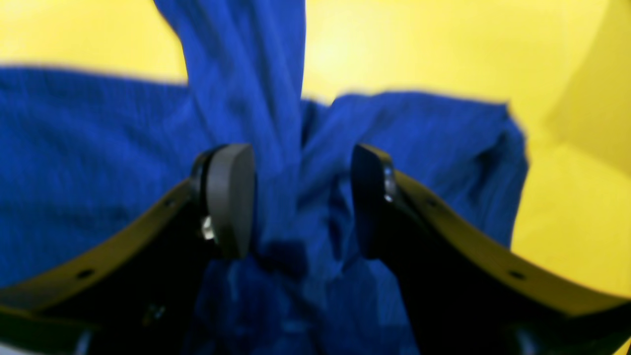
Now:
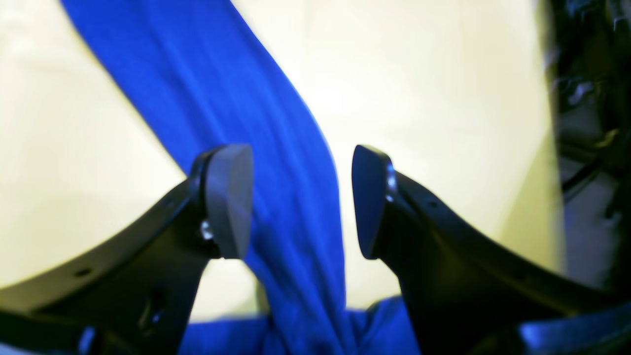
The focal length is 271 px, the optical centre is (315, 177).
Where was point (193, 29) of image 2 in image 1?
out of view
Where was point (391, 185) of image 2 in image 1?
on the gripper
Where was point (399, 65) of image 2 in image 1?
out of view
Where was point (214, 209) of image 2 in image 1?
on the gripper
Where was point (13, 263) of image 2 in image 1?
out of view
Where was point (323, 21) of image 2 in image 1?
out of view
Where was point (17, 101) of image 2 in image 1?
out of view
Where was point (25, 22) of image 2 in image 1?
out of view
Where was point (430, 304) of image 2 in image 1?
on the gripper
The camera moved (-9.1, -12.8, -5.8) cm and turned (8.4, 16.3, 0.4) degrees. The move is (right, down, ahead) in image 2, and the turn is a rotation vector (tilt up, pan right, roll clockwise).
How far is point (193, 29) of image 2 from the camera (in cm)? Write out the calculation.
Same point in image 1: out of view, so can't triangulate
Estimated depth ~ 18.9 cm
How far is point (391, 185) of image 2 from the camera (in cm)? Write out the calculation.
Same point in image 1: it moves with the camera, so can't triangulate
Estimated depth ~ 8.5 cm
